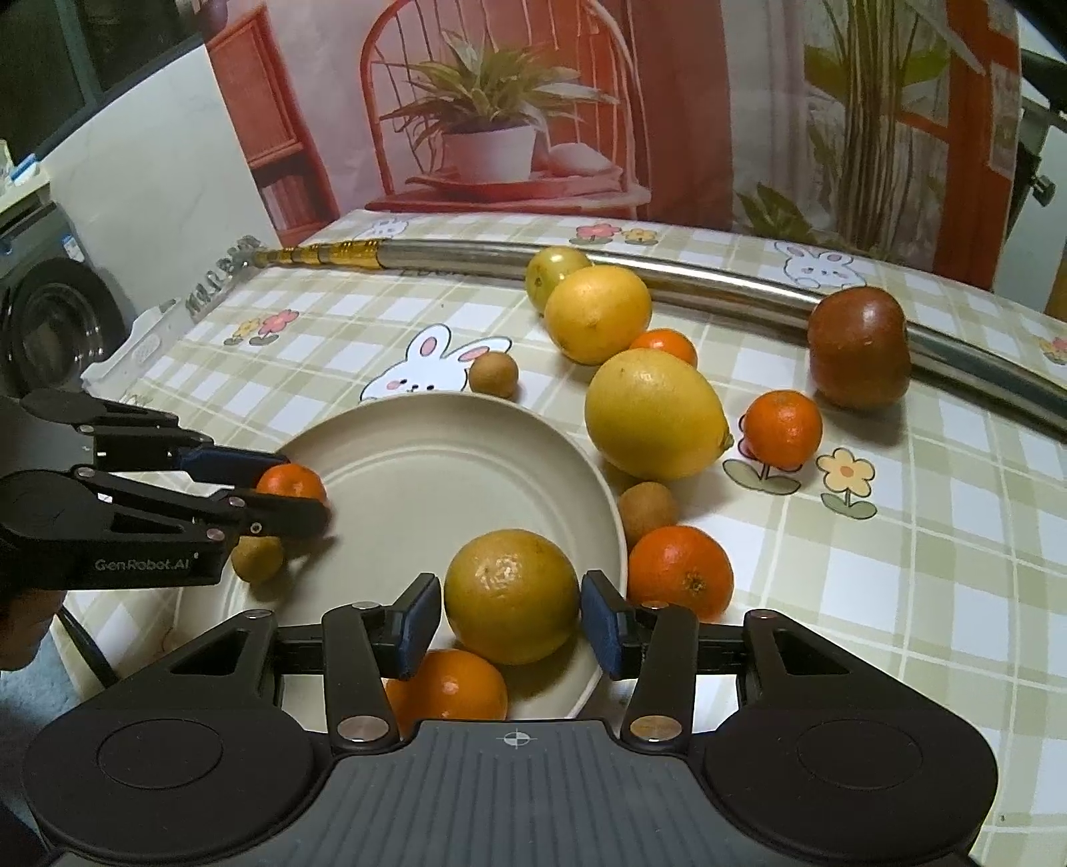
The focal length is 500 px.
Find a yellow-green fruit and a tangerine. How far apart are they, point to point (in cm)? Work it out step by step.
Yellow-green fruit: at (653, 413), depth ≈ 18.5 cm
Tangerine: at (783, 423), depth ≈ 19.1 cm
Gap in the image plane ≈ 6.2 cm
Depth gap = 19.1 − 18.5 = 0.6 cm
Distance = √(gap in the image plane² + depth gap²) = √(6.2² + 0.6²) = 6.2 cm
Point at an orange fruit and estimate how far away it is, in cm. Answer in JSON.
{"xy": [679, 567], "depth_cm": 15.4}
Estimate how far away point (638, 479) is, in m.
0.219
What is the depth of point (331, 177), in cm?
71.3
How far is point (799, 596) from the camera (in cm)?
16.6
